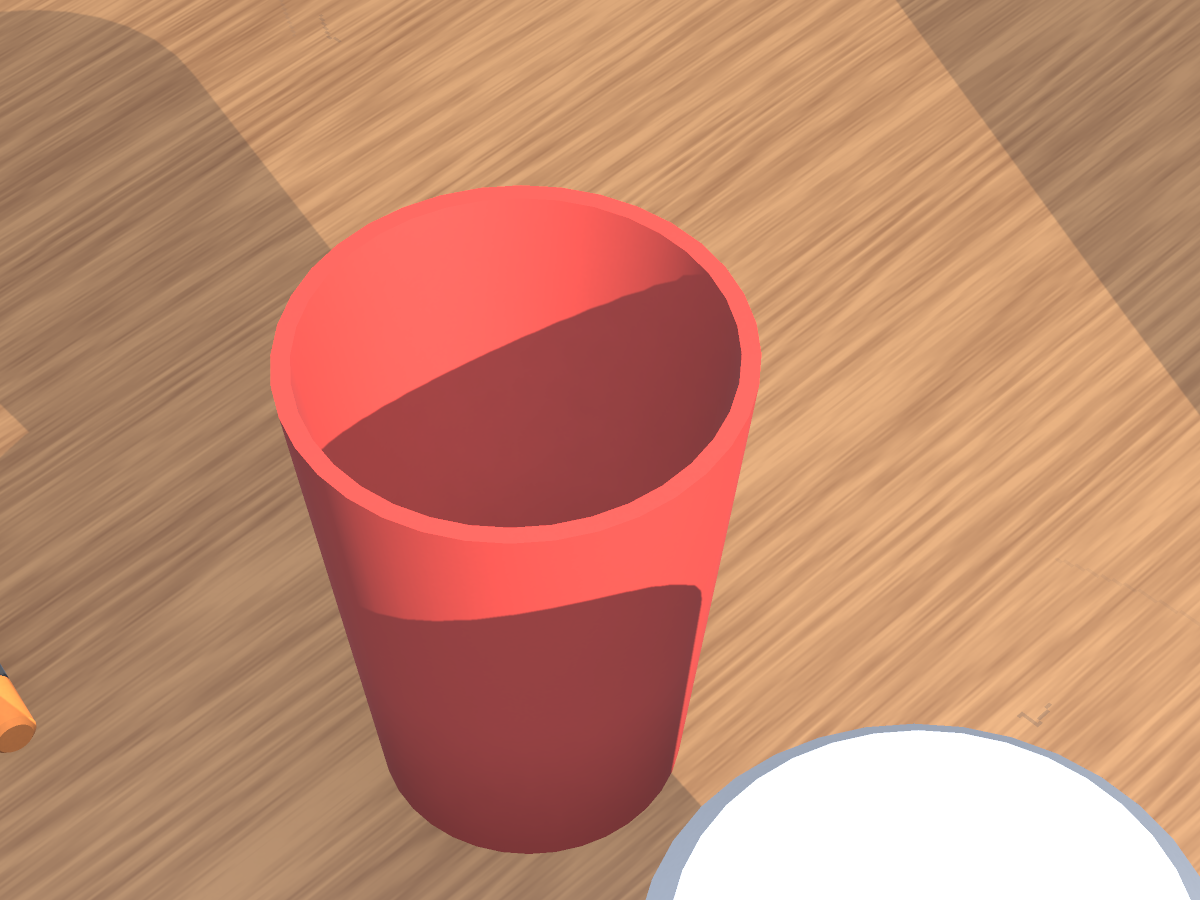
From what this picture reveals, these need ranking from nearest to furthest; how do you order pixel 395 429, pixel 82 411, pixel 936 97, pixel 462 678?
pixel 462 678 < pixel 395 429 < pixel 82 411 < pixel 936 97

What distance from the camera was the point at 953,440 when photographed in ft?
1.91

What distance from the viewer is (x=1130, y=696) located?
0.54 metres

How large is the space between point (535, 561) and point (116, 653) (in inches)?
5.14

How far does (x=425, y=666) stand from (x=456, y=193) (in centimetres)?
7.6

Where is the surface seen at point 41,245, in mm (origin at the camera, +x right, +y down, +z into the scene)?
(-112, -41, 618)

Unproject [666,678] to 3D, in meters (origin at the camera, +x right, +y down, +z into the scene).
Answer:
(0.011, 0.037, 0.492)

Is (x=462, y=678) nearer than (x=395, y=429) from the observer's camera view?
Yes

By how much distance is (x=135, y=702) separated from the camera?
1.776 feet

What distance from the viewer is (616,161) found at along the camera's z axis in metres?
0.63

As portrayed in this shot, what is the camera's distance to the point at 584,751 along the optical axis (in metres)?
0.49

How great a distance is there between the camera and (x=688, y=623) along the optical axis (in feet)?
1.59

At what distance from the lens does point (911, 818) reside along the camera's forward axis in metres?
0.39

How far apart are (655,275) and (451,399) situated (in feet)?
0.15

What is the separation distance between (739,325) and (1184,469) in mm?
140

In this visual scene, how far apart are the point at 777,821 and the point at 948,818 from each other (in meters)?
0.02

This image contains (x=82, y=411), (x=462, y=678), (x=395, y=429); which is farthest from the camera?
(x=82, y=411)

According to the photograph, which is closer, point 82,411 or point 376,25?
point 82,411

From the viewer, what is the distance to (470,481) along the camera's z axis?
1.724ft

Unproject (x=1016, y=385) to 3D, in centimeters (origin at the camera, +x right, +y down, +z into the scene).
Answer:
(8.0, -1.2, 59.0)

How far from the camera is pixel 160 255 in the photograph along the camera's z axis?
0.61 meters

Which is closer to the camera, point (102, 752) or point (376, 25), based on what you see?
point (102, 752)

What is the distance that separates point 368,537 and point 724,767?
0.10 metres
